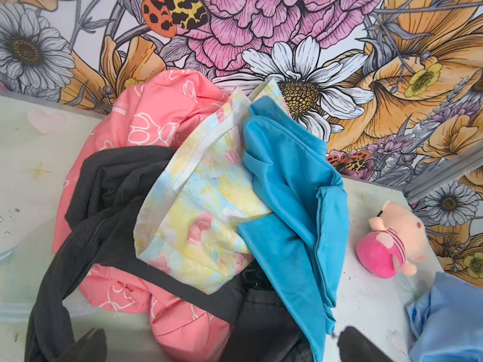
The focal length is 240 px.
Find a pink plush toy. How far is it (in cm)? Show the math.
Position in the image: (395, 244)
Edge pixels: (373, 273), (414, 214)
Span in pixels = sqrt((414 - 373)^2 + (273 - 214)^2) = 72 px
Actual span ≈ 15.4 cm
Depth = focal length * actual span / span in pixels = 240 * 15.4 / 72 = 51.3 cm
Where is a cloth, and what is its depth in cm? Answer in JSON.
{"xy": [295, 241], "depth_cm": 32.2}
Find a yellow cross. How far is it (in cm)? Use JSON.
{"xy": [38, 170], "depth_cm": 34.2}
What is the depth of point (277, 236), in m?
0.311
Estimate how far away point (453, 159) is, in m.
0.678
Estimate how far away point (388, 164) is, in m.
0.672
